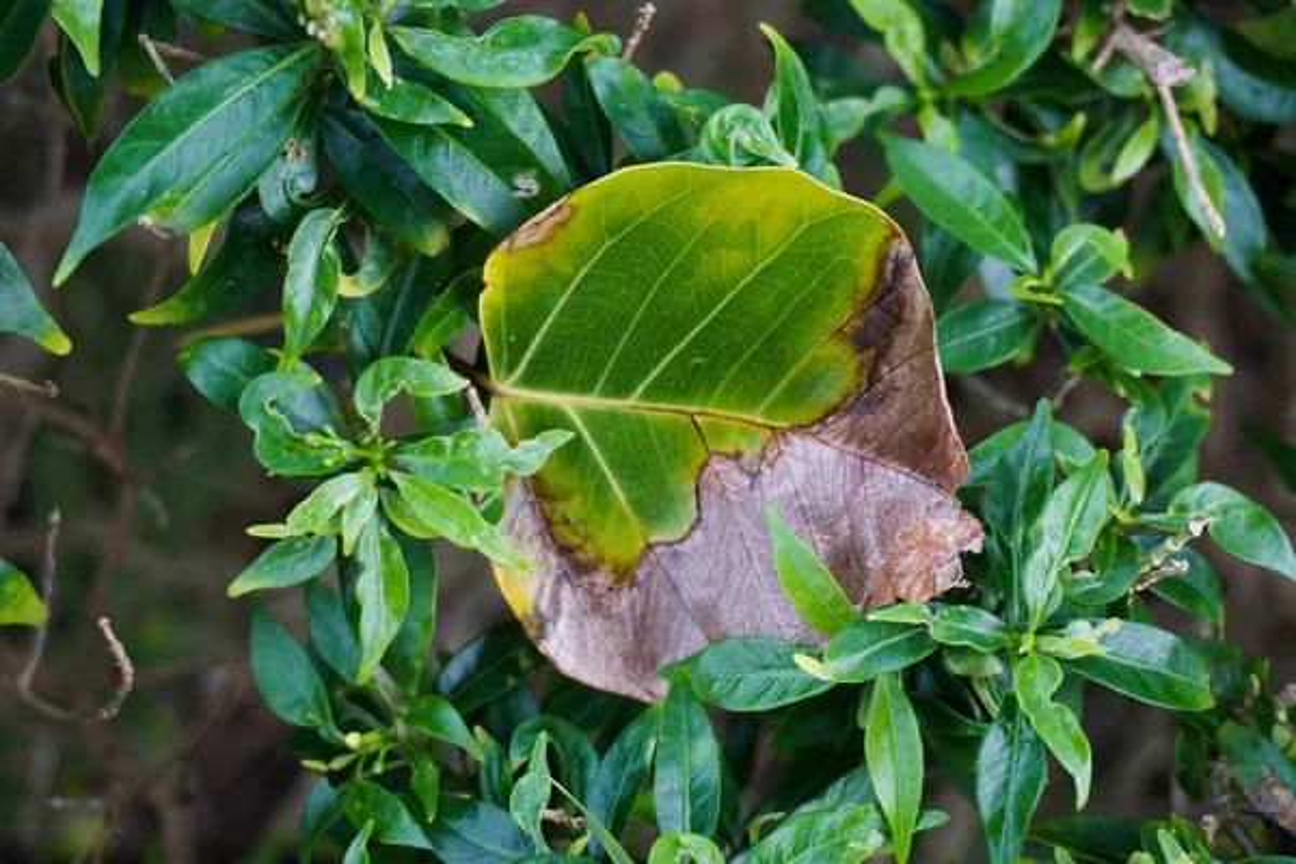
Lengthwise, the dry bare twig at (1163, 85) comes in at around 65 mm.
The estimated depth of the dry bare twig at (1163, 85) from the camera is 513 mm.
